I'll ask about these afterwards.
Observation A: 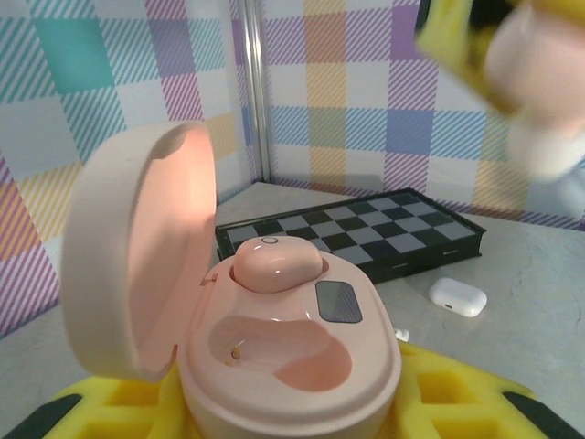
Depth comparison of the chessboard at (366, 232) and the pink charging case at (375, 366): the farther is the chessboard.
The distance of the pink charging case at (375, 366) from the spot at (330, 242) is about 17.4in.
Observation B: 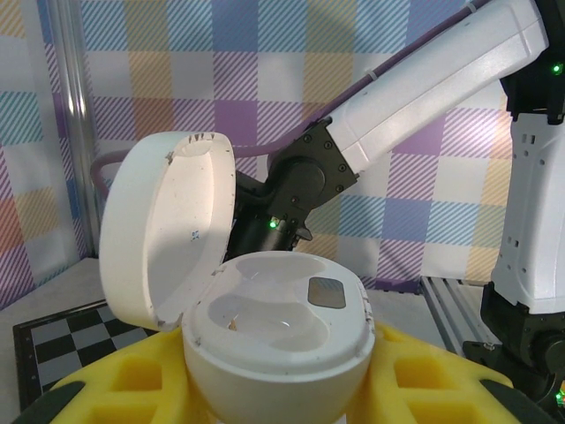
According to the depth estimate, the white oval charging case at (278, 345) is 2.5in from the camera.
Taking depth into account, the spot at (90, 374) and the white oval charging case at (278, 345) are 1.4in apart.
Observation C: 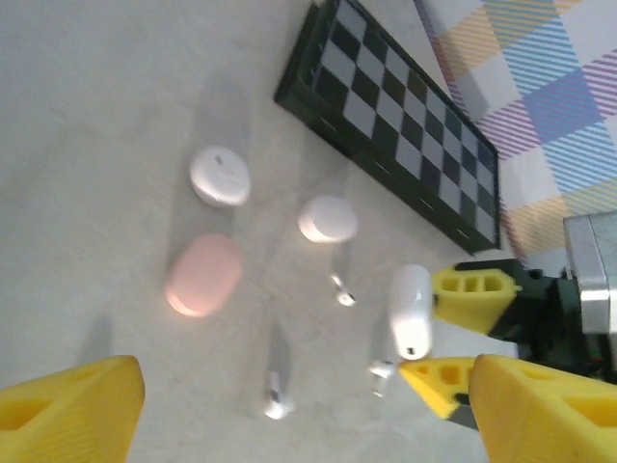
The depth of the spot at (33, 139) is 9.3in.
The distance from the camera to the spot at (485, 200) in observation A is 27.0in.
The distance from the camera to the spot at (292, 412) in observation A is 1.9in.
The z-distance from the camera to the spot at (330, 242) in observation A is 19.6in.
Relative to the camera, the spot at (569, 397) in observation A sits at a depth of 12.3in.
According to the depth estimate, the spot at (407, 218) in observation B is 27.3in from the camera.
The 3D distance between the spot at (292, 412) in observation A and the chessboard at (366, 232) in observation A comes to 18.9in.
